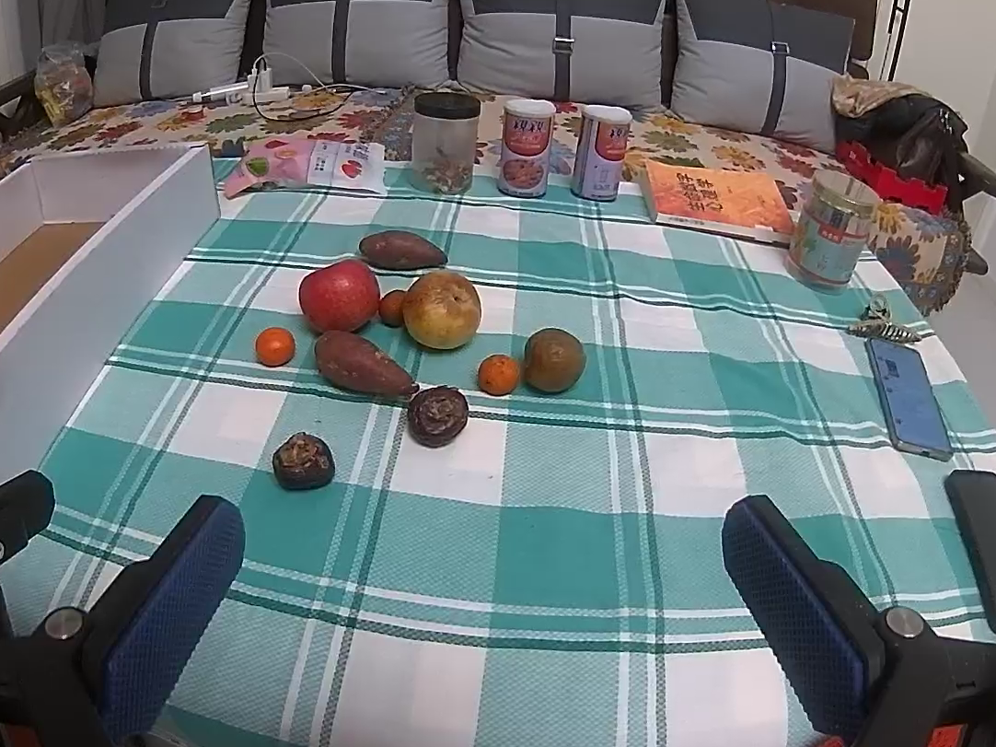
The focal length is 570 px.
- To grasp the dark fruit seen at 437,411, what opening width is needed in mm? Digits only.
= 42
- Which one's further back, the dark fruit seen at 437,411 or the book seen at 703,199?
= book
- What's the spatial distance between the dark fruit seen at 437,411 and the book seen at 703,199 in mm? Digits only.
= 507
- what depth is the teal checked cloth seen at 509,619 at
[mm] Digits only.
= 291
